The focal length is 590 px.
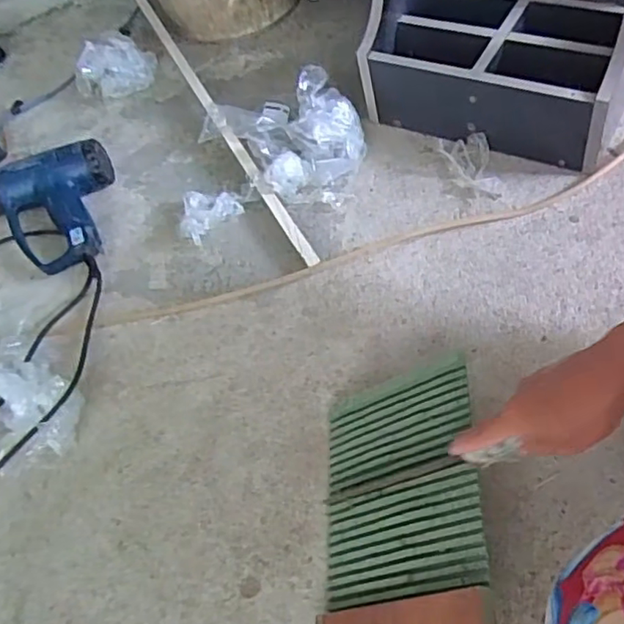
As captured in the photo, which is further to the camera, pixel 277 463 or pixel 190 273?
pixel 190 273

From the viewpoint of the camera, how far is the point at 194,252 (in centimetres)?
82.4

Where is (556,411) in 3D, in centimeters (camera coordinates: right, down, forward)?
(16.5, 6.7, 38.2)

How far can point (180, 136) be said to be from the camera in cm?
96.0

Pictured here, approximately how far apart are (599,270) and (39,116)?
899 millimetres

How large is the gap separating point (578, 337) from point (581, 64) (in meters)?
0.351

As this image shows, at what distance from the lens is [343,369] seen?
0.677 m

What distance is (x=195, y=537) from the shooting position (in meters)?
0.606

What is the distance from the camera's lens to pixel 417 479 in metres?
0.520

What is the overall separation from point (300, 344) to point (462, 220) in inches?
10.31

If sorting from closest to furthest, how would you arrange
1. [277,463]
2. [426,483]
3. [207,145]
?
[426,483]
[277,463]
[207,145]

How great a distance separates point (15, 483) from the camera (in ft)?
2.208

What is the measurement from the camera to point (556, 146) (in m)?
0.746

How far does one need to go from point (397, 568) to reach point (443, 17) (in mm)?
717

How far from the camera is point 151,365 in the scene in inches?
28.98

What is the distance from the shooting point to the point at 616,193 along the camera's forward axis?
0.719 meters

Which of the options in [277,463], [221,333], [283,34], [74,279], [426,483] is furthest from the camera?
[283,34]

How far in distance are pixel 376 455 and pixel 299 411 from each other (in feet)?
0.404

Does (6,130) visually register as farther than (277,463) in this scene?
Yes

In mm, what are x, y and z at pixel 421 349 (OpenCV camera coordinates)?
(128, 43, 671)

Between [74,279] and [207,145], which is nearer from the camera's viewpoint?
[74,279]

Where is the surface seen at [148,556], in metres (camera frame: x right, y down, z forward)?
(-0.161, 0.245, 0.606)

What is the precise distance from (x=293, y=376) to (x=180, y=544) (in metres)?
0.209
